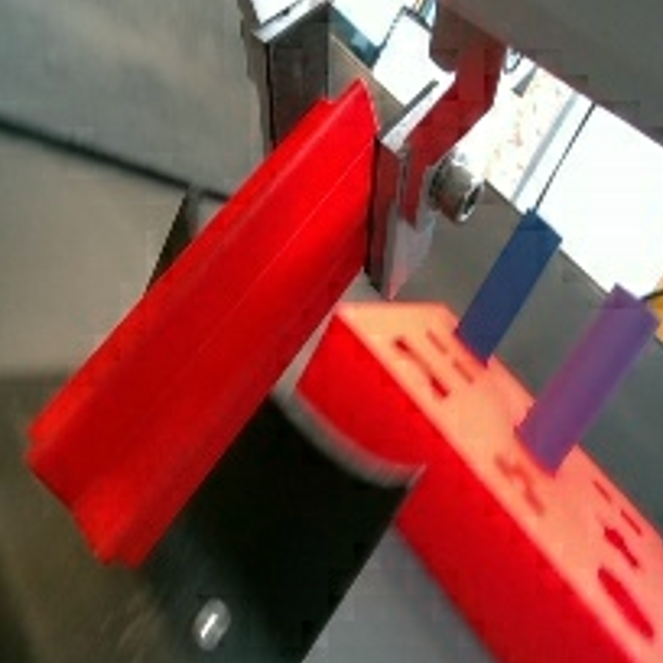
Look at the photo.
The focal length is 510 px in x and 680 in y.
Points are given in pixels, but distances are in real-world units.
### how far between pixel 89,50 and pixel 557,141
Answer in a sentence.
It comes to 53.7 cm.

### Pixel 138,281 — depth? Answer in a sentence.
That's 28.4 cm.

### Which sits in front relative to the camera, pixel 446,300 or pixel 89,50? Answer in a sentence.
Pixel 89,50 is the nearer one.

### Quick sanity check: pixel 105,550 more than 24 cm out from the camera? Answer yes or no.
No

